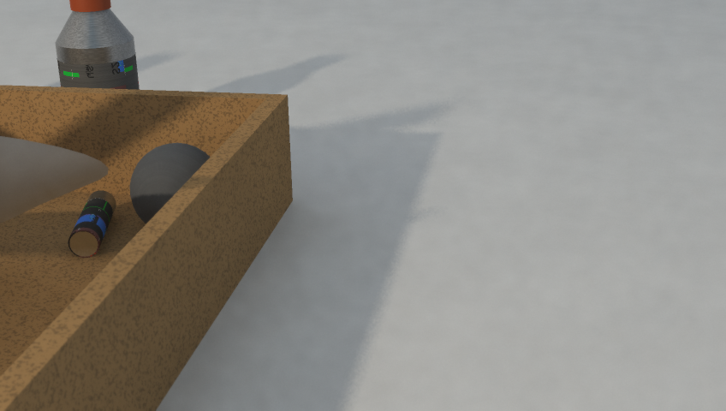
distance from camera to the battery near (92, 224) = 60.3 cm
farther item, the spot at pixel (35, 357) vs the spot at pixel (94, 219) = the spot at pixel (94, 219)
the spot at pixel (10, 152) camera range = 42.2 cm
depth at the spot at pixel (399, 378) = 47.6 cm
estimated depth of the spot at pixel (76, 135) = 68.5 cm
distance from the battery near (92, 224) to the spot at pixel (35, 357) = 25.8 cm
